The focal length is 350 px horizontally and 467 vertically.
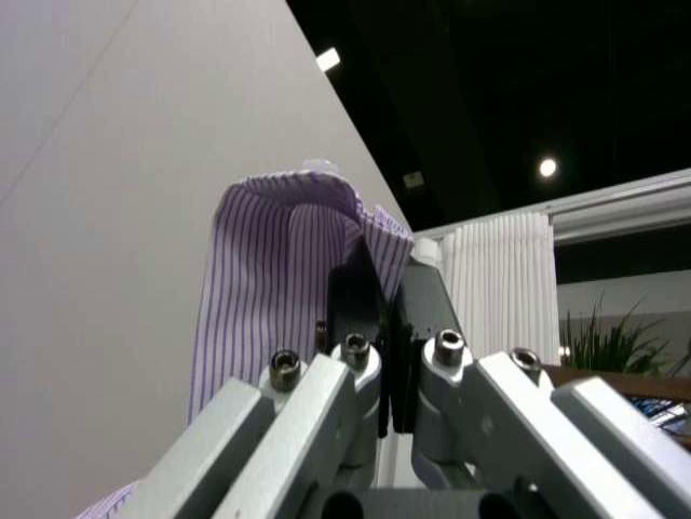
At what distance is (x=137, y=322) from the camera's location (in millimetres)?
564

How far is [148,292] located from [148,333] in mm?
51

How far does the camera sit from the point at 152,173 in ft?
2.00

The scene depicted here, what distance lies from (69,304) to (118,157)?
18.8cm

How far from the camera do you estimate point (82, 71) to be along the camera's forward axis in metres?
0.53

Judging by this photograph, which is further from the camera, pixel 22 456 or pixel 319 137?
pixel 319 137

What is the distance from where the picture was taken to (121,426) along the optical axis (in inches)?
20.65

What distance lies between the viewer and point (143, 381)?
55.8 centimetres

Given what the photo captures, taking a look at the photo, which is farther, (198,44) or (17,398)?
(198,44)

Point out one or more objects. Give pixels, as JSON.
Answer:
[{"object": "shirt", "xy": [275, 270]}]

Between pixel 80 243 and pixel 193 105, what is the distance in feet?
0.98

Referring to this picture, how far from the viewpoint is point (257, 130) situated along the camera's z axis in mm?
835

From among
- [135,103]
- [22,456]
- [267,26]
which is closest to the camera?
[22,456]

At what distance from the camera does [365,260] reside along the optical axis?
13.7cm

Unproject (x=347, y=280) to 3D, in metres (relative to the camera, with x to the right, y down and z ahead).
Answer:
(0.002, 0.005, 0.129)

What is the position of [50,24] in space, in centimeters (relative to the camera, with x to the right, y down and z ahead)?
(-41.6, -25.4, 50.0)

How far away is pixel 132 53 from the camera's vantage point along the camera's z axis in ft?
1.96

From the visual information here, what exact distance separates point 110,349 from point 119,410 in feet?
0.23
